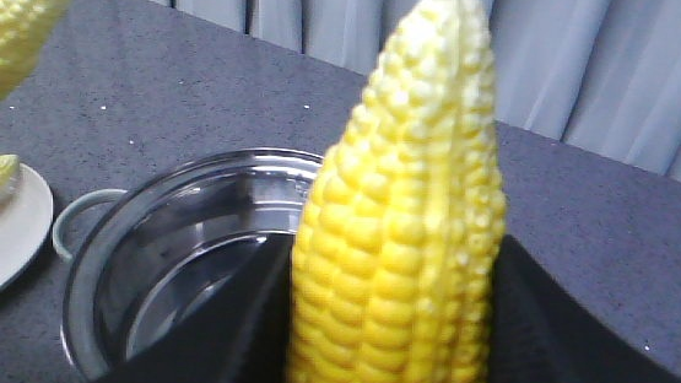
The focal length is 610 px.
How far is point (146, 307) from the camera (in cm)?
47.1
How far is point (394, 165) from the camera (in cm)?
9.5
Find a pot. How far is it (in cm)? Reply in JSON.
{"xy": [173, 237], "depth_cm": 49.0}
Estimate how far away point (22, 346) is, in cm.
48.1
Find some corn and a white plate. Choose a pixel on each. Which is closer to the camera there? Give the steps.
Corn: at (401, 228), depth: about 9.0 cm
White plate: at (26, 214), depth: about 56.6 cm
Comparison: 9.0 < 56.6
Answer: corn
